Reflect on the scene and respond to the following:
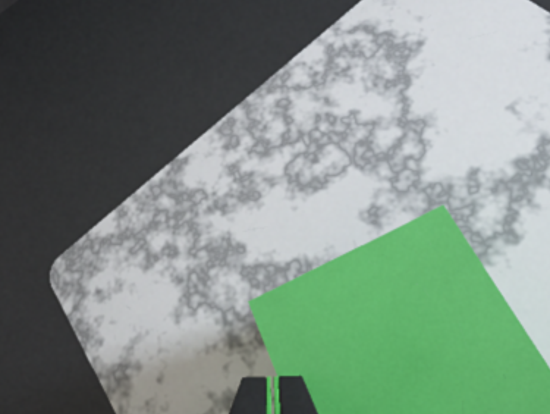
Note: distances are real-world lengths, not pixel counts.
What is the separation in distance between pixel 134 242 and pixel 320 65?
14.6 cm

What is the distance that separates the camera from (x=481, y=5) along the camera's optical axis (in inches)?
9.57

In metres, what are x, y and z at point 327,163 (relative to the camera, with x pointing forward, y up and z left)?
(0.238, 0.023, -0.028)

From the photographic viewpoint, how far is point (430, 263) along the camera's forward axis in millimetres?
120

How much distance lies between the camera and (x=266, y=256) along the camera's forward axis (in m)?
0.232

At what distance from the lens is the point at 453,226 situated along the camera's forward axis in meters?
0.121

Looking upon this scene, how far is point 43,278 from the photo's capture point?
0.262 metres

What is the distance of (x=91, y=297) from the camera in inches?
9.83

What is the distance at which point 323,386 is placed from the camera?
11.8cm

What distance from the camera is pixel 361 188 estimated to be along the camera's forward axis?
22.9 centimetres

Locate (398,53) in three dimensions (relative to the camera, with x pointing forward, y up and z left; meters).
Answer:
(0.247, 0.085, -0.068)
